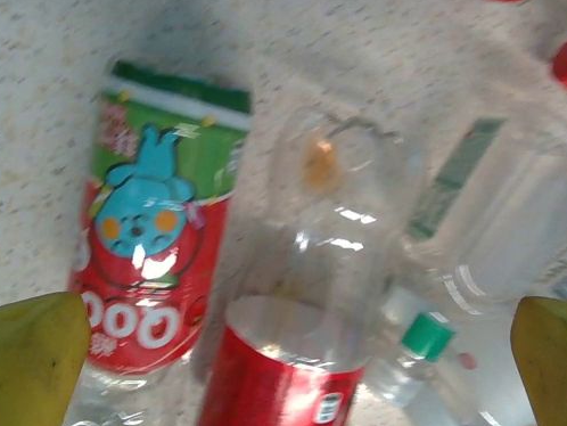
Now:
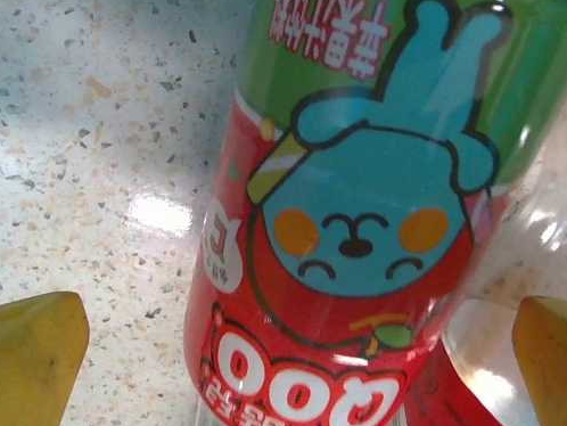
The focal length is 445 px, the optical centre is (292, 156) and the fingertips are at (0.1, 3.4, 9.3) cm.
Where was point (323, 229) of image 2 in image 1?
[121, 225]
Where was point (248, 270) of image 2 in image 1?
[91, 254]
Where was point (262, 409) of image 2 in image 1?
[102, 333]
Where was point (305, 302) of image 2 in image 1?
[117, 263]
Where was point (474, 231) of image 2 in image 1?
[194, 221]
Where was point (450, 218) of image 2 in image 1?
[177, 214]
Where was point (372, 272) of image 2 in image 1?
[146, 243]
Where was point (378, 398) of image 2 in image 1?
[166, 320]
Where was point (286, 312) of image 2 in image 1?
[109, 271]
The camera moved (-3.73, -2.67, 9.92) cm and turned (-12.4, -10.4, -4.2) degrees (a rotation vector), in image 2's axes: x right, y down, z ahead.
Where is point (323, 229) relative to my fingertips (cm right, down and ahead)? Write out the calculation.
In image 1: (121, 225)
Lens distortion: small
With the camera's turn undone = (121, 225) rotated by (12.4, 10.4, 4.2) degrees = (209, 118)
Parallax in x = 209 − 323 = -114 px
Pixels from centre = 209 − 292 = -83 px
Depth = (focal length × move right − pixels from centre × move ahead) / parallax = (445 × (-3.73) − (-83) × 9.92) / (-114) = (-1659.85 − (-823.36)) / (-114) = -836.49 / (-114) = 7.3 cm
Right of the camera = (x − centre x) × depth / focal length = (323 − 292) × 7.3 / 445 = 0.5 cm
Down from the camera = (y − centre y) × depth / focal length = (229 − 156) × 7.3 / 445 = 1.2 cm
From the fingertips = (right, down, depth) − fingertips = (0.5, 1.2, 7.3) − (0.1, 3.4, 9.3) = (0.4, -2.2, -2.0) cm
Is that point where the fingertips would close? no
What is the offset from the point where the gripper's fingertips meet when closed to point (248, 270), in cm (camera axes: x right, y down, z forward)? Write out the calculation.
In image 1: (91, 254)
Lens distortion: small
With the camera's turn undone = (91, 254) rotated by (12.4, 10.4, 4.2) degrees = (182, 142)
Parallax in y = 142 − 270 = -128 px
Pixels from centre = 142 − 156 = -14 px
Depth = (focal length × move down − pixels from centre × move ahead) / parallax = (445 × (-2.67) − (-14) × 9.92) / (-128) = (-1188.15 − (-138.88)) / (-128) = -1049.27 / (-128) = 8.2 cm
Right of the camera = (x − centre x) × depth / focal length = (248 − 292) × 8.2 / 445 = -0.8 cm
Down from the camera = (y − centre y) × depth / focal length = (270 − 156) × 8.2 / 445 = 2.1 cm
From the fingertips = (right, down, depth) − fingertips = (-0.8, 2.1, 8.2) − (0.1, 3.4, 9.3) = (-0.9, -1.3, -1.1) cm
Is that point where the fingertips would close? maybe
